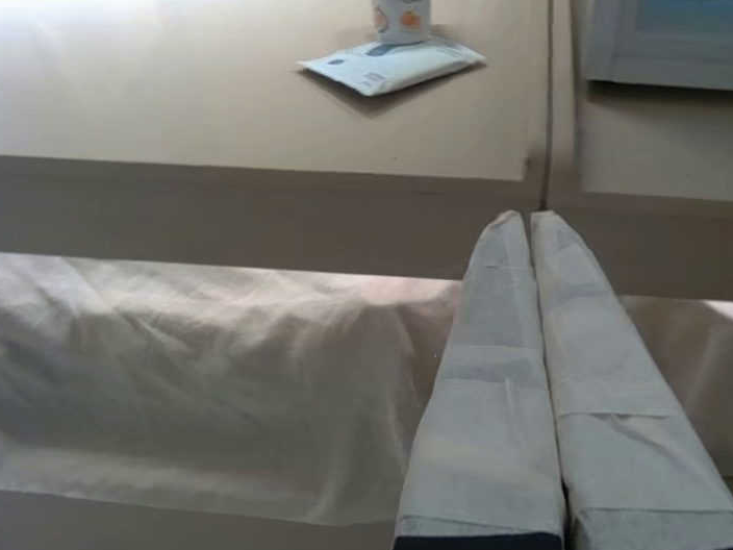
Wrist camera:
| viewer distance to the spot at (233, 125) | 51.1 centimeters |
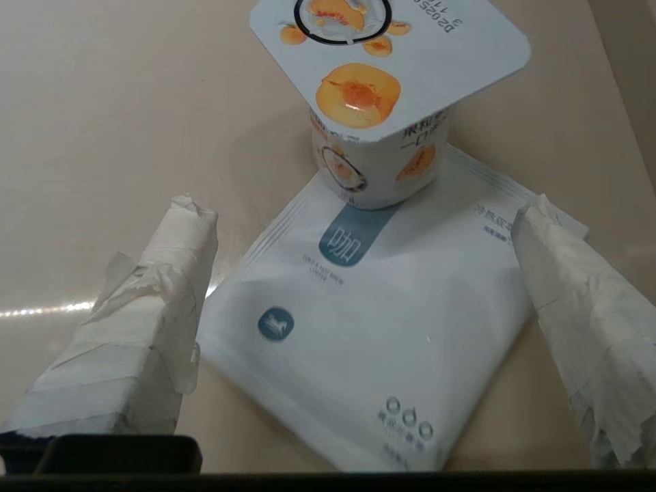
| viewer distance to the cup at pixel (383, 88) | 10.8 centimeters |
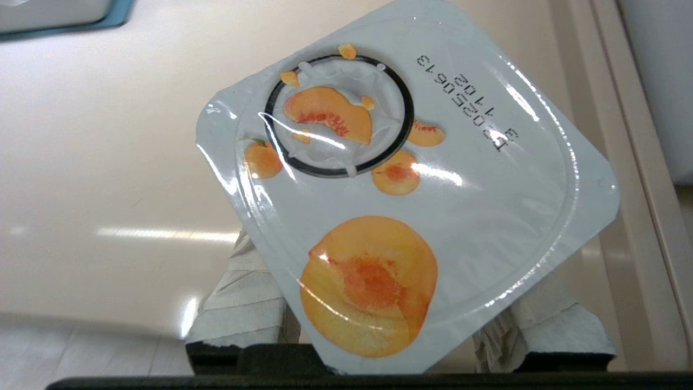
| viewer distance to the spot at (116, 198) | 29.1 centimeters |
